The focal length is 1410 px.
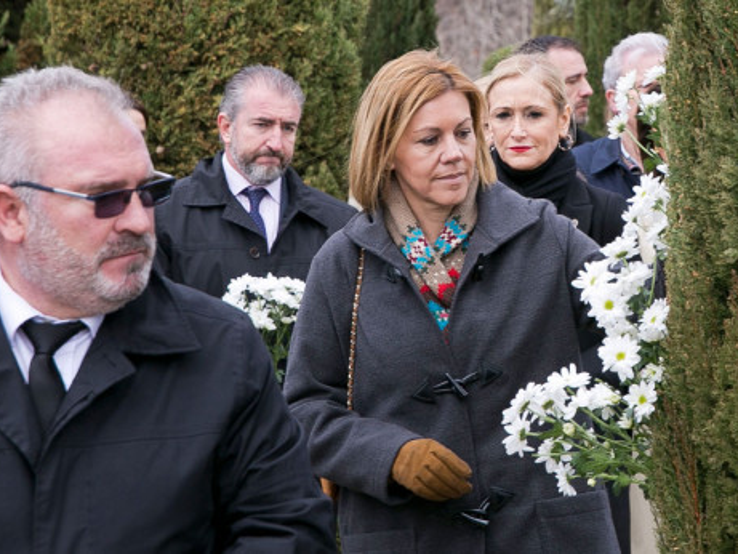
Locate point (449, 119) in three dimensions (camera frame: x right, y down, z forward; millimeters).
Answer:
(239, -472, 4226)

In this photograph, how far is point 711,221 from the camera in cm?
284

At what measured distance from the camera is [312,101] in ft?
28.4

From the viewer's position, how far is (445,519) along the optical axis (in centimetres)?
398

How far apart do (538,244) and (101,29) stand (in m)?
4.87

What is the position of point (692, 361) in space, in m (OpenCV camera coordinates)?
(0.66, 0.17, 2.86)

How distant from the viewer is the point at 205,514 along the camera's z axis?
2930 mm

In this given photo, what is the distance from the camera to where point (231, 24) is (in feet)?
27.2

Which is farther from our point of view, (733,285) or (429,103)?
(429,103)

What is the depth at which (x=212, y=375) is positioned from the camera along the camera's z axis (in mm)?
2975

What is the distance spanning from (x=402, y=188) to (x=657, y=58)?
295 cm

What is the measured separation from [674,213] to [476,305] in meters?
1.09

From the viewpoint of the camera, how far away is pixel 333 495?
425 centimetres

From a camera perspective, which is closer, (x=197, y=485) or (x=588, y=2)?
(x=197, y=485)

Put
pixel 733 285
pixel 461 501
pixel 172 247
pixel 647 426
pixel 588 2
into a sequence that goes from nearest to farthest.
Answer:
pixel 733 285
pixel 647 426
pixel 461 501
pixel 172 247
pixel 588 2

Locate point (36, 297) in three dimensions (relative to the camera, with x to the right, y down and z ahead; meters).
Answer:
(-0.70, 0.04, 2.97)

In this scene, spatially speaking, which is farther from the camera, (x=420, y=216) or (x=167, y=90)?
(x=167, y=90)

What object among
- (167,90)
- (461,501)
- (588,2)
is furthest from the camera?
(588,2)

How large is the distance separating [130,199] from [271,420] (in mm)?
551

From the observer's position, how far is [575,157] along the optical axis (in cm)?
638

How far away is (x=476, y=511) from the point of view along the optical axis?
3936mm

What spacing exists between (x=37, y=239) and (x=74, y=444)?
43 centimetres

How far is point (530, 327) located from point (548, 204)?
0.43m
